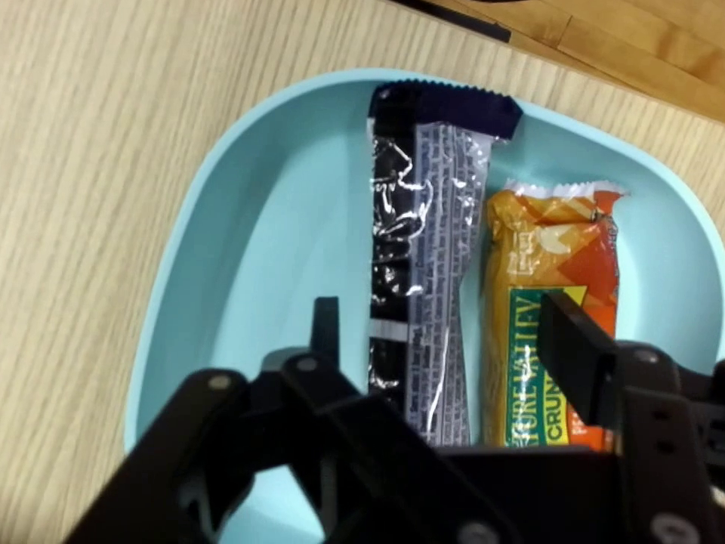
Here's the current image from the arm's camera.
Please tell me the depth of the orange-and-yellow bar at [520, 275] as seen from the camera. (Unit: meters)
0.182 m
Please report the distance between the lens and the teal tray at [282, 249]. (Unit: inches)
8.1 in
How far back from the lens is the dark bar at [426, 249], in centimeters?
18.1 cm
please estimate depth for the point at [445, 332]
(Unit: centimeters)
18.6 cm
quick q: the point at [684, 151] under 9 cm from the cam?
nope
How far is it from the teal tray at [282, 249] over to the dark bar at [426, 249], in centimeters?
5.6 cm
